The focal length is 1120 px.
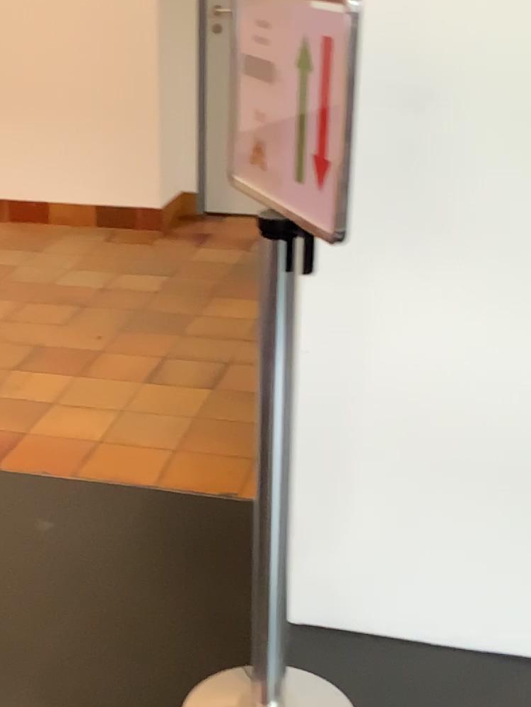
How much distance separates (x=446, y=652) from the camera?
2470mm

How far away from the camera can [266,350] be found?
6.23ft

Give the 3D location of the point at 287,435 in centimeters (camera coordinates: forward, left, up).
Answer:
(197, -4, -14)

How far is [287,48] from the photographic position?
1747 mm

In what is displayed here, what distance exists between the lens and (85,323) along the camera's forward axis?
14.4ft

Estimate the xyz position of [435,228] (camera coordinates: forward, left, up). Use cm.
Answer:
(218, -32, 23)

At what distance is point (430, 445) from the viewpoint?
91.9 inches

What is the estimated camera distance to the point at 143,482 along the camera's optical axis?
3.18m

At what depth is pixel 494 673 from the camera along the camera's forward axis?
2406mm

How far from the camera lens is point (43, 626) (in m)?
2.50

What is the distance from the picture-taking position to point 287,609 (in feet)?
7.82

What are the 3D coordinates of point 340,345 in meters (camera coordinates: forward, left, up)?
(2.29, -0.15, 0.02)
